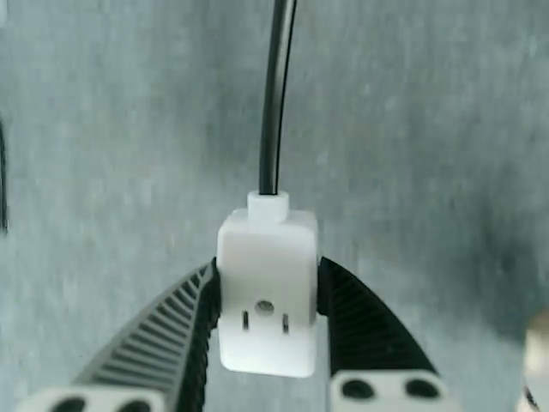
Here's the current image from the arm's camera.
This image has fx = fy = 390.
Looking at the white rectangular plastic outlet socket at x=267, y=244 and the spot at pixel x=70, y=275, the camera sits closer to the white rectangular plastic outlet socket at x=267, y=244.
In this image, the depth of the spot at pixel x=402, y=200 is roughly 20.6cm.
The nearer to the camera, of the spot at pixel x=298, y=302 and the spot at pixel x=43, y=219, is the spot at pixel x=298, y=302.
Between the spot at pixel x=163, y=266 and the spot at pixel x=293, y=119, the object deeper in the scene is the spot at pixel x=163, y=266.
